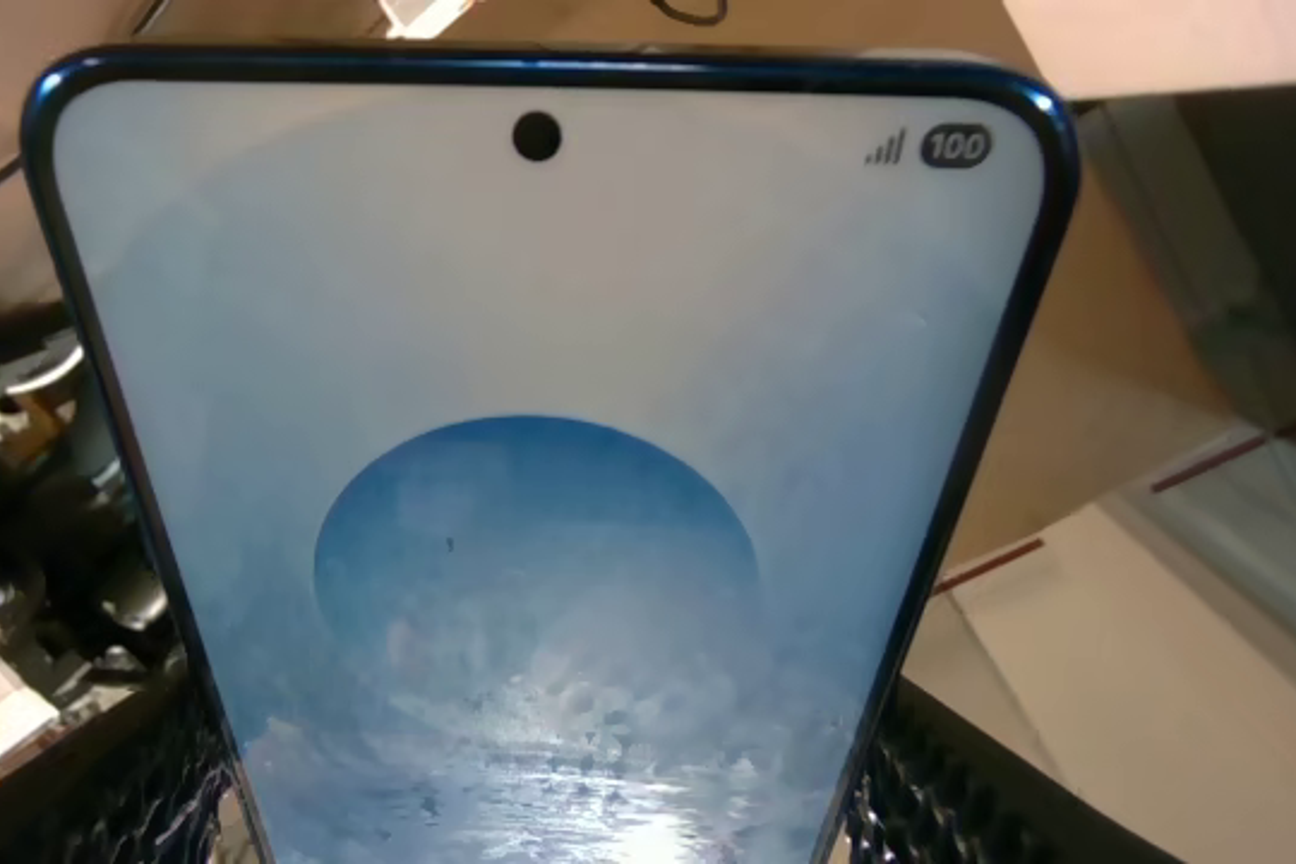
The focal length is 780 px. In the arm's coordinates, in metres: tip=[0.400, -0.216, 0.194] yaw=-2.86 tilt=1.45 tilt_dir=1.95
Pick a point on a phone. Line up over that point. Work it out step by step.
Phone: at (541, 483)
Spot straight below the gripper: (538, 708)
Offset right in the picture ≈ 0.021 m
Offset up in the picture ≈ 0.013 m
Picture right, in the arm's axes = (cos(yaw), sin(yaw)) = (cos(-2.86), sin(-2.86)) = (-0.961, -0.278)
Picture up, in the arm's axes = (-sin(yaw), cos(yaw)) = (0.278, -0.961)
Move = offset right · picture right + offset up · picture up = 0.021 · (-0.961, -0.278) + 0.013 · (0.278, -0.961) = (-0.017, -0.018) m
Goal = tip + move = (0.400, -0.216) + (-0.017, -0.018) = (0.383, -0.234) m
Length of the move = √((-0.017)² + (-0.018)²) = 0.025 m
Lined up to begin with (within 0.02 m)? 0.025 ≥ 0.02, so no
